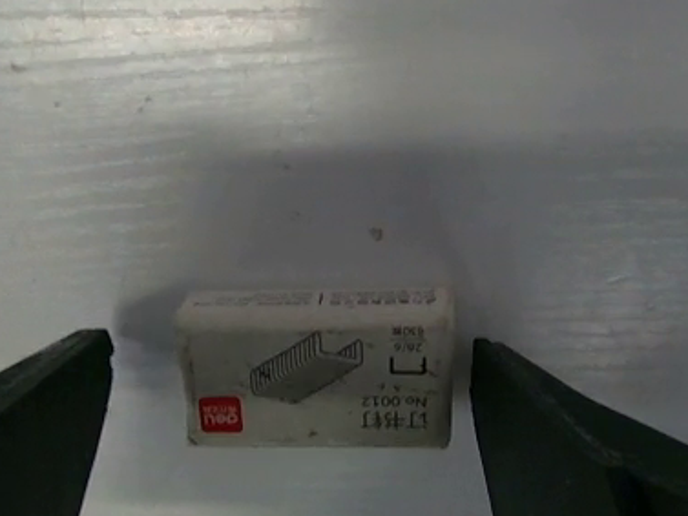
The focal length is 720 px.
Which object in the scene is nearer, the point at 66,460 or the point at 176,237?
the point at 66,460

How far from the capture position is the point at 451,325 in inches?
5.41

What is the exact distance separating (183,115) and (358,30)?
0.04m

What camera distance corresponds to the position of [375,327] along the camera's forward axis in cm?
13.5

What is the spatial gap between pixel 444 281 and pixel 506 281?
0.041ft

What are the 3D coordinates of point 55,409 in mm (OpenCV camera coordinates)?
(-47, 25, 115)

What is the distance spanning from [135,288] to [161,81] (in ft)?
0.14

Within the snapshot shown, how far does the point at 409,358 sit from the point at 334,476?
45 mm

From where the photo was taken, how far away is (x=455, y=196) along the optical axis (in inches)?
5.59

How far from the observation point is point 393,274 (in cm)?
14.8

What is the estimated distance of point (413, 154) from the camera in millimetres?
140

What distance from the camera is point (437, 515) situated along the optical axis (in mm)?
166

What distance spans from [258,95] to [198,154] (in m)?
0.02

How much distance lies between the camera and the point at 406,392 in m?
0.14

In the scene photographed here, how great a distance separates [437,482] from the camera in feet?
0.54

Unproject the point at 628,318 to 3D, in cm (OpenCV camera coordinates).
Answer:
(5.8, 1.2, 14.8)

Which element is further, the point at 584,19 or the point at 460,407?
the point at 460,407

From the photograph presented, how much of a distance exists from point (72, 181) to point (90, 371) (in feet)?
0.13

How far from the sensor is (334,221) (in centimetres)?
14.5

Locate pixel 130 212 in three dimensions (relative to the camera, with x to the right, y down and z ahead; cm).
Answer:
(-4.4, -0.9, 14.7)

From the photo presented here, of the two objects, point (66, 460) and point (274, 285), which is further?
point (274, 285)
